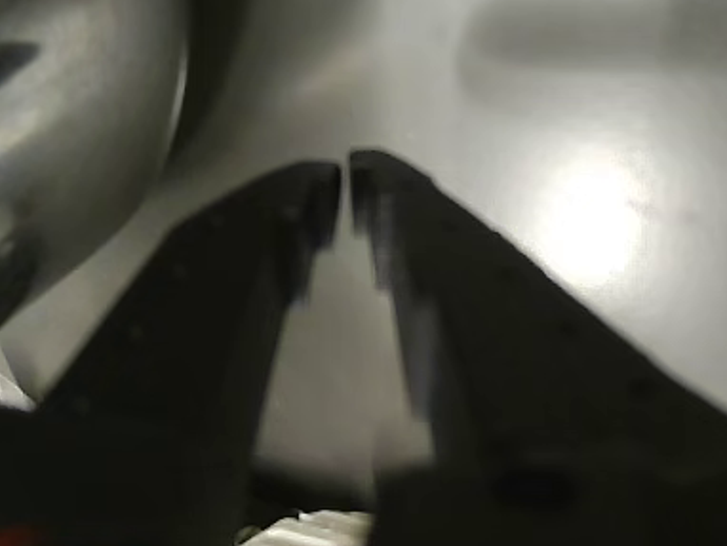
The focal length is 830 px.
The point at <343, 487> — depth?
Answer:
About 236 millimeters.
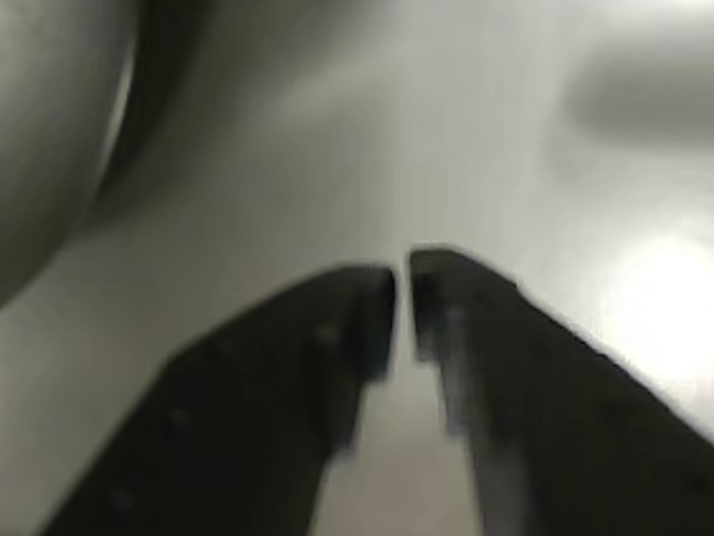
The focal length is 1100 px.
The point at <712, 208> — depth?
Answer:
About 131 millimeters.
